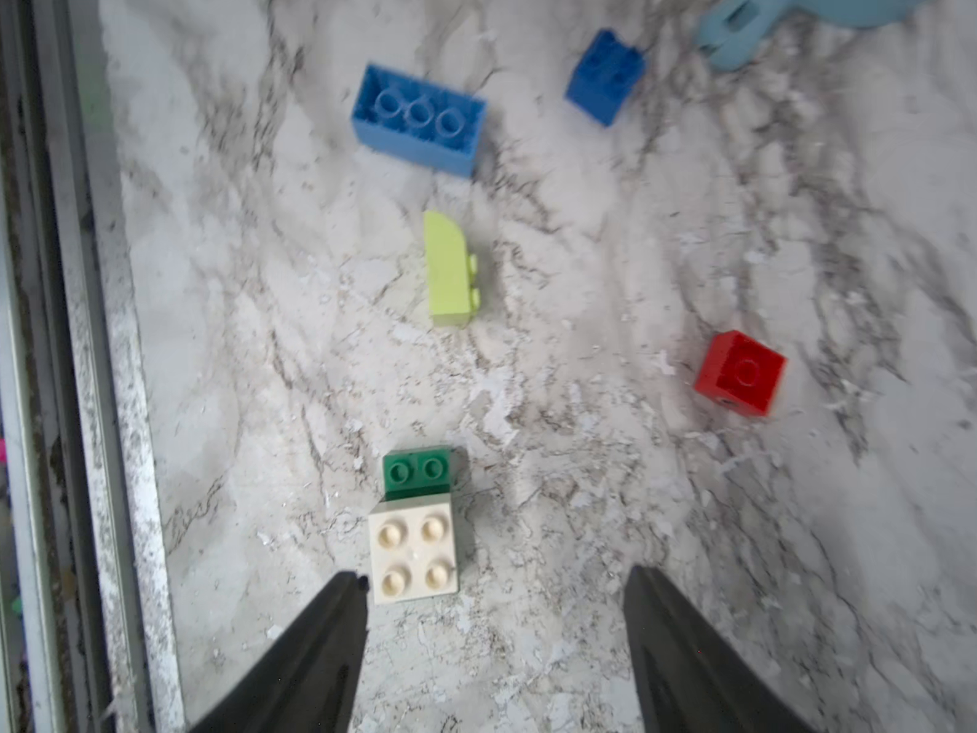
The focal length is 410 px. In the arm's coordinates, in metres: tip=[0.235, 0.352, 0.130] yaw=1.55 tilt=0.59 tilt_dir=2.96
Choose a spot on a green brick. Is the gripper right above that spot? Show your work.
Green brick: pixel (415, 470)
Going straight down, the gripper lands at: (462, 495)
Offset right in the image ≈ -0.023 m
Offset up in the image ≈ 0.015 m
Image right, in the arm's axes = (cos(yaw), sin(yaw)) = (cos(1.55), sin(1.55)) = (0.021, 1.000)
Image up, in the arm's axes = (-sin(yaw), cos(yaw)) = (-1.000, 0.021)
Move = offset right × image right + offset up × image up = -0.023 × (0.021, 1.000) + 0.015 × (-1.000, 0.021) = (-0.015, -0.023) m
Target = tip + move = (0.235, 0.352) + (-0.015, -0.023) = (0.220, 0.329) m
Distance to move = √((-0.015)² + (-0.023)²) = 0.027 m
Lined up (within 0.02 m)? 0.027 ≥ 0.02, so no
